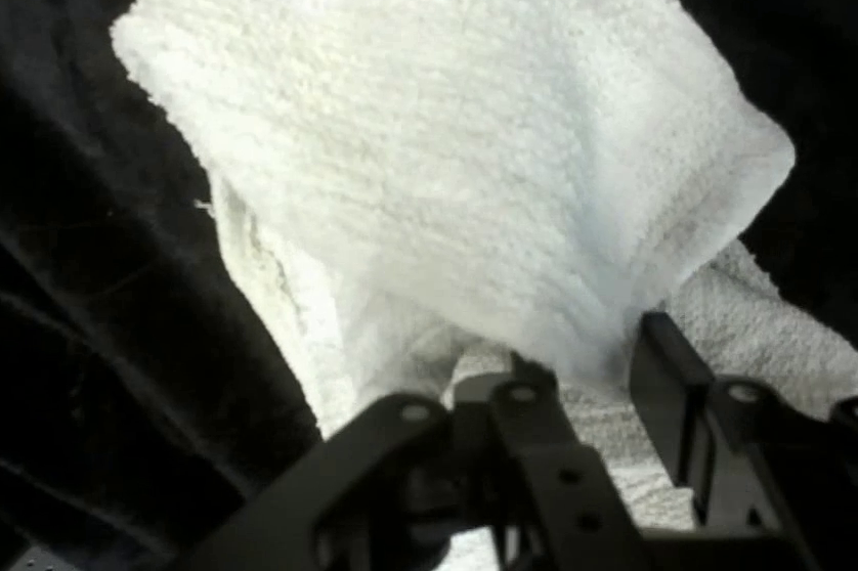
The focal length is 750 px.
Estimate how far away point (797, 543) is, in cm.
8.6
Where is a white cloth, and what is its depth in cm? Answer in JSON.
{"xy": [488, 150], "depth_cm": 14.9}
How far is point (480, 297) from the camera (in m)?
0.150
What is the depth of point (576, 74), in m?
0.153
